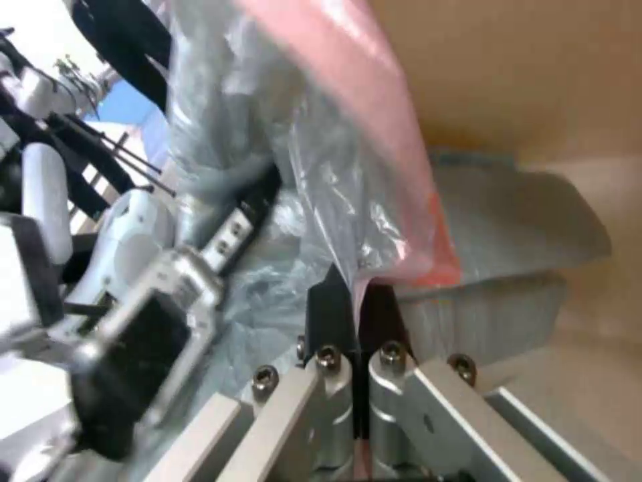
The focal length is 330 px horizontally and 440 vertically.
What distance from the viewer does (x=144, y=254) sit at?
116.6 cm

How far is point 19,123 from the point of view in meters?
1.185

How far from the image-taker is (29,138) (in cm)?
121.4

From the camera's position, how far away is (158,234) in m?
1.233

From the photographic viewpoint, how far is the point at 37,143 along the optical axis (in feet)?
3.883

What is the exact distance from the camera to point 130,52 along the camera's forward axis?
1703 millimetres
